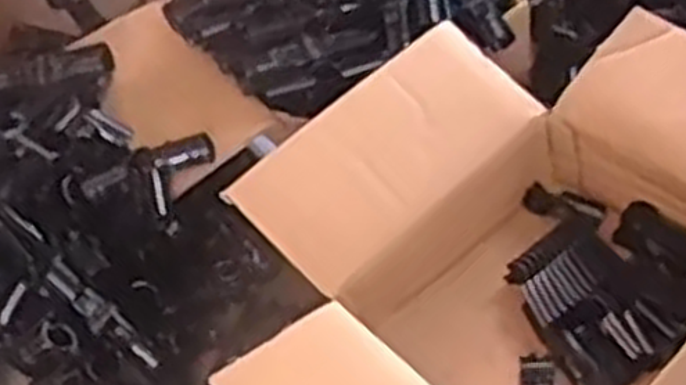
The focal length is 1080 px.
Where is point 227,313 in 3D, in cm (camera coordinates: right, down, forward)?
(-11.1, 11.9, 105.7)

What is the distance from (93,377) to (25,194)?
21.0cm

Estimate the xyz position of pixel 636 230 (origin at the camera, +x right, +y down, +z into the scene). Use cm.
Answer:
(28.3, 3.6, 102.1)

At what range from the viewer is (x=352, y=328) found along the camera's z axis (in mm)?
894

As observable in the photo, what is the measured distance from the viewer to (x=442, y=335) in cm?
104.1

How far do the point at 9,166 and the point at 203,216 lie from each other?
0.20 meters

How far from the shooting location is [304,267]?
37.91 inches

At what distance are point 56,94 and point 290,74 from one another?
0.23m

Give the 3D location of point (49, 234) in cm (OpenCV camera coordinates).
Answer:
(-28.4, 4.2, 107.0)

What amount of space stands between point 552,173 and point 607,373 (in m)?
0.24

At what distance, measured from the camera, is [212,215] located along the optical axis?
1.08 metres

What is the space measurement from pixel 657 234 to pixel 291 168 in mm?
352

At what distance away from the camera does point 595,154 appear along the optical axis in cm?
104.8

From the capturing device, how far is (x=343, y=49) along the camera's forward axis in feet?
3.56

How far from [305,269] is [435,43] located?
257 mm

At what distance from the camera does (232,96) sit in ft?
3.65

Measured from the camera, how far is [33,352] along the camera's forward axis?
1000mm

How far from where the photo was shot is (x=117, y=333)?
1012mm
